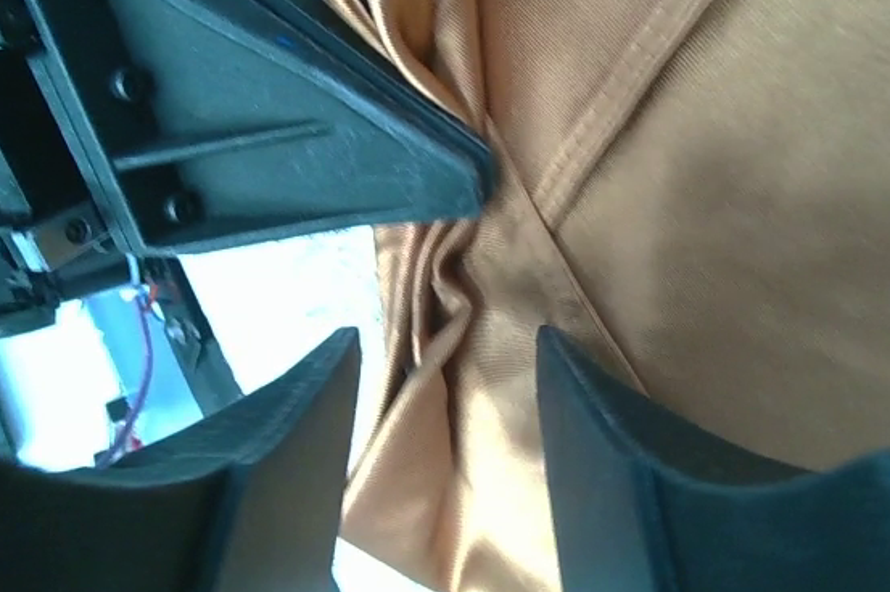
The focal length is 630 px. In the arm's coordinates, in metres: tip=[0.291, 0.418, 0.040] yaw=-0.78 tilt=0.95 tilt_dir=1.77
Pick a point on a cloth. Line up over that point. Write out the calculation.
Cloth: at (705, 60)
Going straight down, the gripper lands at: (510, 314)
Error right in the image ≈ 0.043 m
Error up in the image ≈ 0.066 m
Image right, in the arm's axes = (cos(yaw), sin(yaw)) = (cos(-0.78), sin(-0.78)) = (0.711, -0.703)
Image up, in the arm's axes = (-sin(yaw), cos(yaw)) = (0.703, 0.711)
Move = error right × image right + error up × image up = 0.043 × (0.711, -0.703) + 0.066 × (0.703, 0.711) = (0.077, 0.017) m
Target = tip + move = (0.291, 0.418) + (0.077, 0.017) = (0.368, 0.435) m
Distance to move = √(0.077² + 0.017²) = 0.079 m
Lined up already (within 0.02 m)? 0.079 ≥ 0.02, so no
